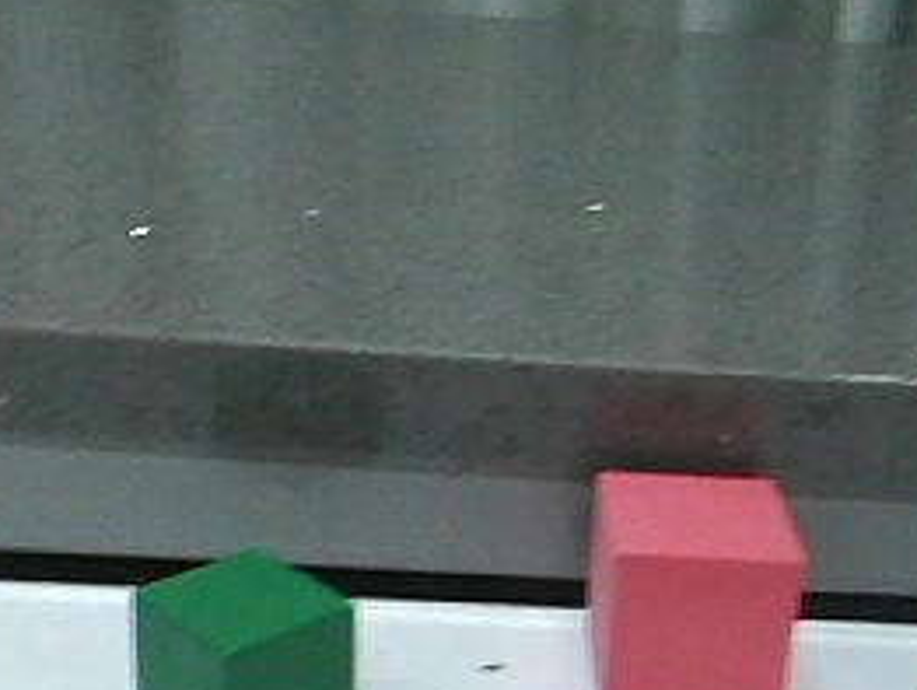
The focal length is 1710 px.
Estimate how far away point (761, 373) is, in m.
0.57
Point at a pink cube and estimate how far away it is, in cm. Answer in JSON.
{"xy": [701, 555], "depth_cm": 52.6}
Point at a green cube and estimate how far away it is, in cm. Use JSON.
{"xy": [243, 635], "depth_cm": 48.5}
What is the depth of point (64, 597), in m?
0.59
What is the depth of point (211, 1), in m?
1.11
